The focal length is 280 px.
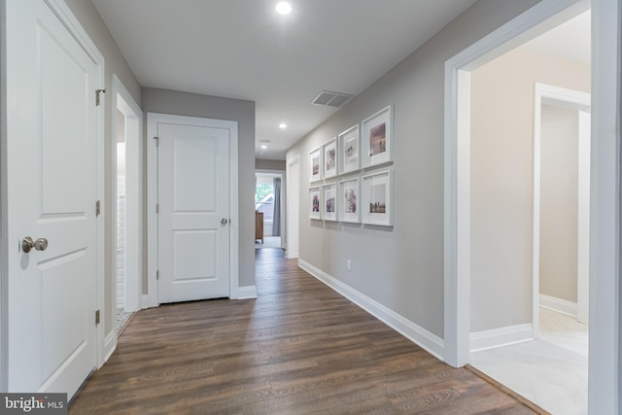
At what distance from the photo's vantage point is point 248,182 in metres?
3.35

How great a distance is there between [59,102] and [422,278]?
2524 mm

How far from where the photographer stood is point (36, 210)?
3.99ft

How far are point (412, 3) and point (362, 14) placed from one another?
12.4 inches

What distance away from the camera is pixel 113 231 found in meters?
2.09

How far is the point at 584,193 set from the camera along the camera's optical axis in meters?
2.71

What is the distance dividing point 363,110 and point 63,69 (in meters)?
2.51

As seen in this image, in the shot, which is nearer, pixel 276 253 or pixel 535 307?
pixel 535 307

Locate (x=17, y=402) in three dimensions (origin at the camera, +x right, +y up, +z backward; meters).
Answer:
(-1.16, -0.77, -1.10)

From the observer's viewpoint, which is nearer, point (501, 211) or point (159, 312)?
point (501, 211)

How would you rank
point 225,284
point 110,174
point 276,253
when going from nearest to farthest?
point 110,174
point 225,284
point 276,253

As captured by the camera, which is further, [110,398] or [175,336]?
[175,336]

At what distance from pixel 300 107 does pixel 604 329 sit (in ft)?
10.9

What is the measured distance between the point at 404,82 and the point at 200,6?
1.67 metres

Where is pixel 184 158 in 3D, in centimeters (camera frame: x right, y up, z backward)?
(-143, 55, -314)

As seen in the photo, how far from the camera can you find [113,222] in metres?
2.10

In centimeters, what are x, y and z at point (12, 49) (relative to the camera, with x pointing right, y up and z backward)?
(-113, 60, -106)

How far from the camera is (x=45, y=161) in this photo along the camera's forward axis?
1.27m

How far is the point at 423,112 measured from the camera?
221 centimetres

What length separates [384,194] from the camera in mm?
2654

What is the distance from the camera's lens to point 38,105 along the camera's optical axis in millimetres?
1224

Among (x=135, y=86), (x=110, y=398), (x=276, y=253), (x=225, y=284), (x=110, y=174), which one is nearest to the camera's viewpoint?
(x=110, y=398)

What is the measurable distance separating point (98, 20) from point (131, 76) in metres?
0.84
